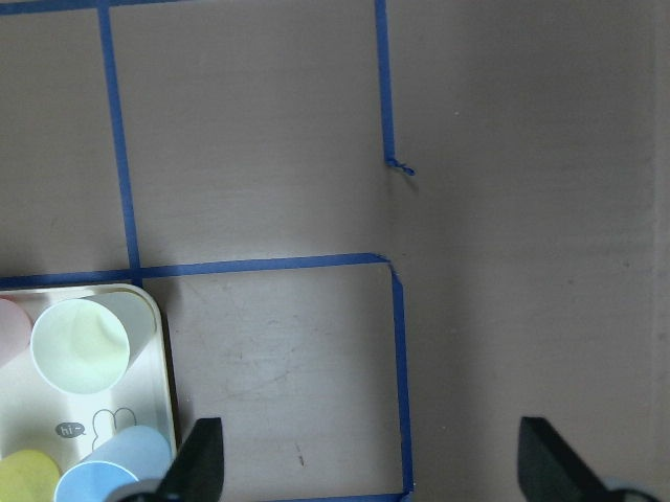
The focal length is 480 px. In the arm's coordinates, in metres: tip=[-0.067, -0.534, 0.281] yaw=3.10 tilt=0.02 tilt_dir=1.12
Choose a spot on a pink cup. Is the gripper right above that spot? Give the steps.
Pink cup: pixel (15, 321)
Going straight down, the gripper lands at: (354, 277)
Offset right in the image ≈ -0.285 m
Offset up in the image ≈ -0.026 m
Image right, in the arm's axes = (cos(yaw), sin(yaw)) = (cos(3.10), sin(3.10)) = (-0.999, 0.042)
Image up, in the arm's axes = (-sin(yaw), cos(yaw)) = (-0.042, -0.999)
Move = offset right · image right + offset up · image up = -0.285 · (-0.999, 0.042) + (-0.026) · (-0.042, -0.999) = (0.286, 0.014) m
Goal = tip + move = (-0.067, -0.534) + (0.286, 0.014) = (0.219, -0.520) m
Length of the move = √(0.286² + 0.014²) = 0.286 m
Lined up (within 0.02 m)? 0.286 ≥ 0.02, so no
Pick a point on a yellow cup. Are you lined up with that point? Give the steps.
Yellow cup: pixel (28, 473)
Going straight down, the gripper lands at: (354, 277)
Offset right in the image ≈ -0.291 m
Offset up in the image ≈ -0.166 m
Image right, in the arm's axes = (cos(yaw), sin(yaw)) = (cos(3.10), sin(3.10)) = (-0.999, 0.042)
Image up, in the arm's axes = (-sin(yaw), cos(yaw)) = (-0.042, -0.999)
Move = offset right · image right + offset up · image up = -0.291 · (-0.999, 0.042) + (-0.166) · (-0.042, -0.999) = (0.298, 0.154) m
Goal = tip + move = (-0.067, -0.534) + (0.298, 0.154) = (0.231, -0.380) m
Length of the move = √(0.298² + 0.154²) = 0.335 m
Lined up (within 0.02 m)? 0.335 ≥ 0.02, so no
